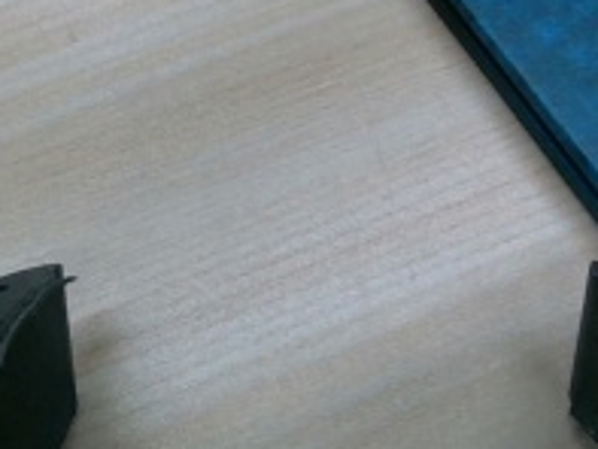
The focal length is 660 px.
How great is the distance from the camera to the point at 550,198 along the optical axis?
0.571 feet

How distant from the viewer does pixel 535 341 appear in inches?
6.25

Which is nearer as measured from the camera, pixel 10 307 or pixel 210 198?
pixel 10 307

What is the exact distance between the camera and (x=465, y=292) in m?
0.163

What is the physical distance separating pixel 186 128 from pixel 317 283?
2.20 inches

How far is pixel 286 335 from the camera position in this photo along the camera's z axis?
158mm

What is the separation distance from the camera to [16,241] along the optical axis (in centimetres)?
16.5

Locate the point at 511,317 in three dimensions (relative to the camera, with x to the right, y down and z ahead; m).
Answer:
(0.051, 0.023, 0.161)

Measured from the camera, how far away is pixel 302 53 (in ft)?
0.624

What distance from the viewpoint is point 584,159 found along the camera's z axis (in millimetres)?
168

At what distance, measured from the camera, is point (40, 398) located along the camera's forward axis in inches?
3.67

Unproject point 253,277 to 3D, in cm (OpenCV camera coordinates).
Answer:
(-1.1, 1.3, 16.3)

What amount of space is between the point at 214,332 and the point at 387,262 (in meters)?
0.046

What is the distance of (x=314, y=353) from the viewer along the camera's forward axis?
0.512ft

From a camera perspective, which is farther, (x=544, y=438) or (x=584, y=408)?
(x=544, y=438)

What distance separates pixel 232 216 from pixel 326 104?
4.2 cm

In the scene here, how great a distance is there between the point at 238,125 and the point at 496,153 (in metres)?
0.070

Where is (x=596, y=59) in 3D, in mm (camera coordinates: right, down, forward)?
(78, -43, 178)

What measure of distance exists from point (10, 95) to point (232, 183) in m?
0.068

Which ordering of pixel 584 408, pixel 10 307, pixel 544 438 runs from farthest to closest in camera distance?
pixel 544 438 > pixel 584 408 > pixel 10 307

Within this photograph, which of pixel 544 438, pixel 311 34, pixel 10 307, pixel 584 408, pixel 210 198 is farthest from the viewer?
pixel 311 34

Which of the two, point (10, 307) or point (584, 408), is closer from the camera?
point (10, 307)

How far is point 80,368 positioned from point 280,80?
9.4 cm
